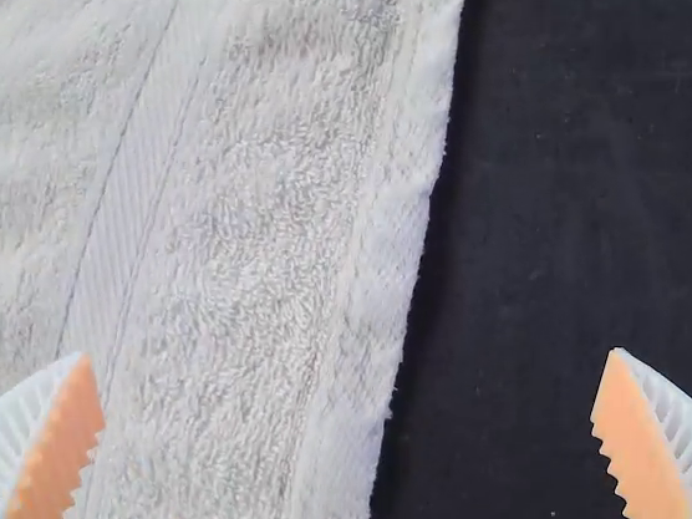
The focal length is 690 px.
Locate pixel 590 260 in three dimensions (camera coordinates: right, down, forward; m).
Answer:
(0.059, 0.000, 0.155)

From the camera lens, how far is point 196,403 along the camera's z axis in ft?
0.513

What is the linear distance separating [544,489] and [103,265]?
0.123 meters

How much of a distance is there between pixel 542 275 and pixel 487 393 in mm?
31

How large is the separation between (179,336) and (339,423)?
44mm

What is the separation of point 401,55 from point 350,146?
3.0 cm

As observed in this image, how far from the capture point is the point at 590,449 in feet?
0.467

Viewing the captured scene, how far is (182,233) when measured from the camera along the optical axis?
6.66 inches

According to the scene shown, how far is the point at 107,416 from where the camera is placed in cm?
15.8

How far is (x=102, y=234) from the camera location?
17.3 cm

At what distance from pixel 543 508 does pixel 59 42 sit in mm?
196

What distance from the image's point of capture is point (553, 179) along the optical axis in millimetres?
163

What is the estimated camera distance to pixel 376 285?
16.1 cm

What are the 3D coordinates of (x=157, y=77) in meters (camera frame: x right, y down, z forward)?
(-0.054, -0.052, 0.184)

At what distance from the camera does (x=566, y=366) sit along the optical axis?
149 millimetres

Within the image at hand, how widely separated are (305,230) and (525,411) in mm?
68

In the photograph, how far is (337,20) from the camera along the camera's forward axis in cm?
18.3

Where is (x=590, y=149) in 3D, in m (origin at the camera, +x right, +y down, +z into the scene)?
(0.063, -0.028, 0.165)
